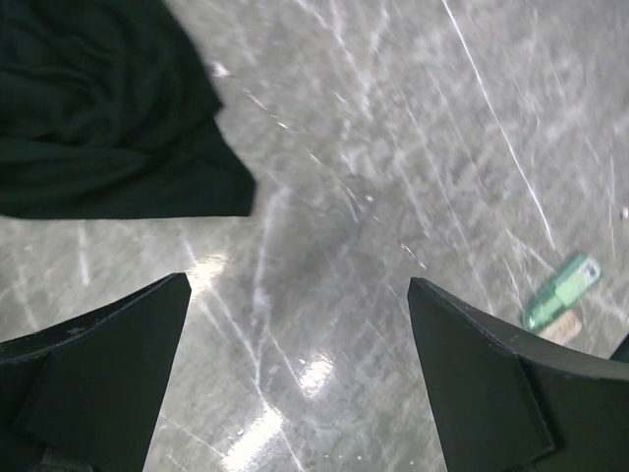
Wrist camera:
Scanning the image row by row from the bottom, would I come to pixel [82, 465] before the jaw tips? yes
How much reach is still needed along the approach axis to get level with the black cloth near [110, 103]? 158 millimeters
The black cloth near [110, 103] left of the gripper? yes
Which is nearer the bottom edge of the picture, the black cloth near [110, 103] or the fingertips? the fingertips
